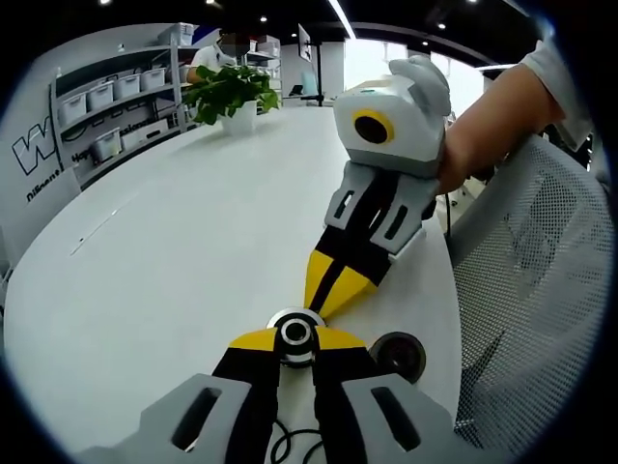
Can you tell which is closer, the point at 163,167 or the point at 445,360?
the point at 445,360

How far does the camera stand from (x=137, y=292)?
0.518ft

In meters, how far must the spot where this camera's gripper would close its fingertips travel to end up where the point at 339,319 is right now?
0.041

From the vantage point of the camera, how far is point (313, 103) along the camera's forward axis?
197.1cm

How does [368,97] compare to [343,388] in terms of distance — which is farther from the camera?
[368,97]

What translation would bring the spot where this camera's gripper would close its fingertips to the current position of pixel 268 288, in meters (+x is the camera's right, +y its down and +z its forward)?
(-0.035, -0.012, 0.056)

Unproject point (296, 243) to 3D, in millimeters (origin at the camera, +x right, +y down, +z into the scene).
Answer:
(-9, 8, 216)

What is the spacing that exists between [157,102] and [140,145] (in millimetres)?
850

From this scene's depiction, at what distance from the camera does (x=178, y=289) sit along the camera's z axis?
166mm

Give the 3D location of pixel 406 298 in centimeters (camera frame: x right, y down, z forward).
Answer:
(8.9, 5.5, 15.9)

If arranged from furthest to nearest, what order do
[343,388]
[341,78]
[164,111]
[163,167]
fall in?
[341,78] > [164,111] > [163,167] > [343,388]

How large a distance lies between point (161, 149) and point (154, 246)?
78.5cm

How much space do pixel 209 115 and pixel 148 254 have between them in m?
0.619

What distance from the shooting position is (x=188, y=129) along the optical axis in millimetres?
2045

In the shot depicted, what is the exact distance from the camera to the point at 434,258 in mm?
193

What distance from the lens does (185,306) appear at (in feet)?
0.500

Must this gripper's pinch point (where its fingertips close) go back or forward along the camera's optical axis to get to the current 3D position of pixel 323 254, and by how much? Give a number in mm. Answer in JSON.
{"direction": "forward", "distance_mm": 37}

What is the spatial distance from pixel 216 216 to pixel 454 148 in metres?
0.293

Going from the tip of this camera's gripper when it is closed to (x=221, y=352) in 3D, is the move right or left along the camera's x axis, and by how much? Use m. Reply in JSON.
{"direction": "left", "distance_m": 0.066}

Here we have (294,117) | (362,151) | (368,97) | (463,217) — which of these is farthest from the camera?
(294,117)

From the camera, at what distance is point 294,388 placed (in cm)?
10.7

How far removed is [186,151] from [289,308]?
0.684 m

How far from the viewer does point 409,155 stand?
0.104 meters

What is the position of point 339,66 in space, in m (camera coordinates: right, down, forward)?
(0.817, -4.032, 3.580)

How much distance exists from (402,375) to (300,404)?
0.220 feet

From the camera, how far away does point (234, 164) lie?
1.345 ft
